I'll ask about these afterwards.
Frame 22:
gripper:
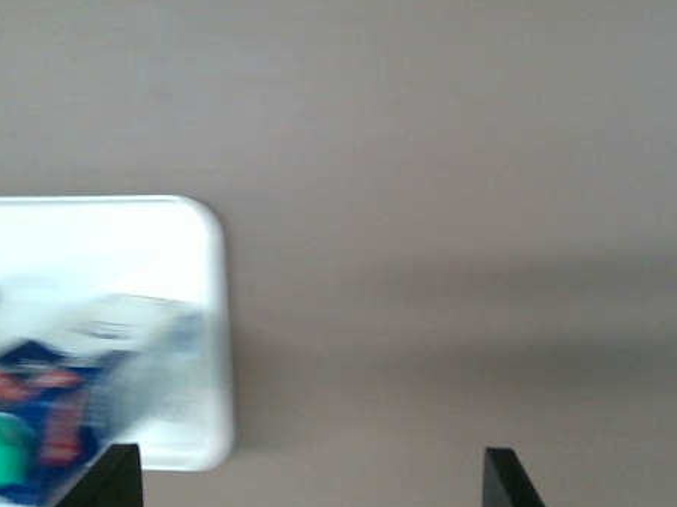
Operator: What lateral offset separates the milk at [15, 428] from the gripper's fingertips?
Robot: left by 5.6 in
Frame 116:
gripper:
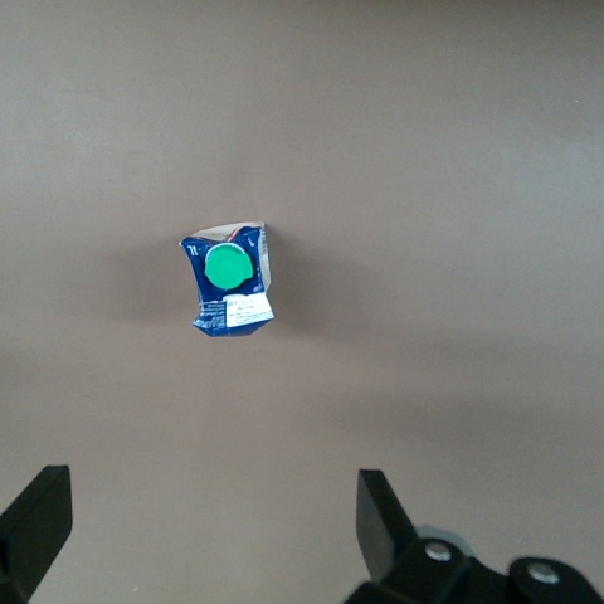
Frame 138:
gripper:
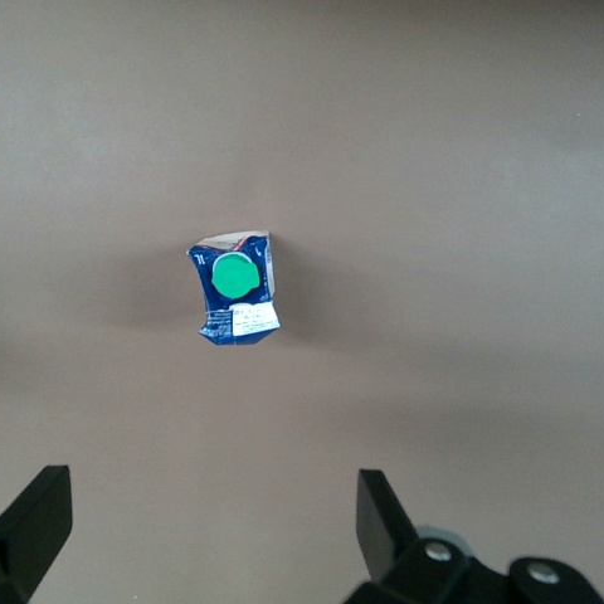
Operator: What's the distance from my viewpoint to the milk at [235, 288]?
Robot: 14.0 in
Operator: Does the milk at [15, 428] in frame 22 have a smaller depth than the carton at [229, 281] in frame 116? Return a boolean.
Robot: true
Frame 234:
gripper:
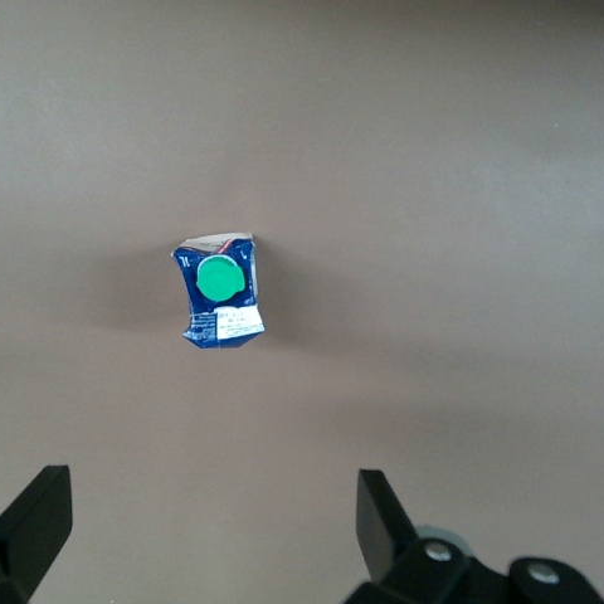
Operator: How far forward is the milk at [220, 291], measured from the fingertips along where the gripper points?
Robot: 7.7 in
